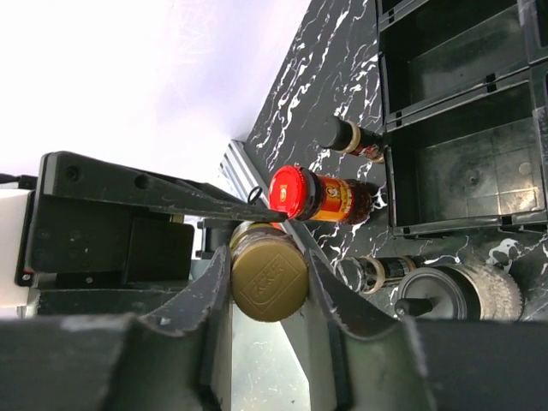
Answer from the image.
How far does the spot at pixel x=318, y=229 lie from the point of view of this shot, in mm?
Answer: 550
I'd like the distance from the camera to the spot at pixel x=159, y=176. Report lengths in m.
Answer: 0.206
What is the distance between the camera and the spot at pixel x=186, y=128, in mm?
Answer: 764
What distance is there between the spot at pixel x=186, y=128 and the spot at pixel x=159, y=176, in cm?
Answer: 59.7
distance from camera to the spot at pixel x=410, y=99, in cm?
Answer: 42.5
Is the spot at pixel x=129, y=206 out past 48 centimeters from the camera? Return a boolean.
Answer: False
